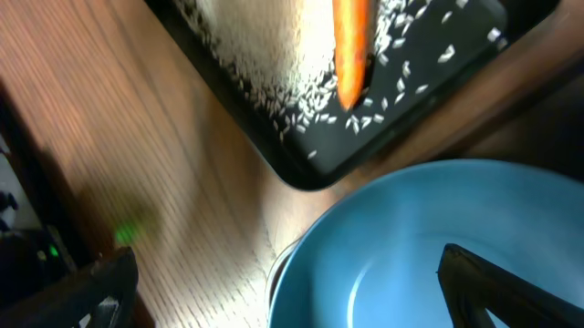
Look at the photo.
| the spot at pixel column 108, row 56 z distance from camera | 26.0 cm. |
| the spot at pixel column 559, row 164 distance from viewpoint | 17.7 cm. |
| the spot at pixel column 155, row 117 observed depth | 24.5 cm. |
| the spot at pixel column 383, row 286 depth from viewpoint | 19.4 cm. |
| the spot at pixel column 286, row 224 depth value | 21.4 cm. |
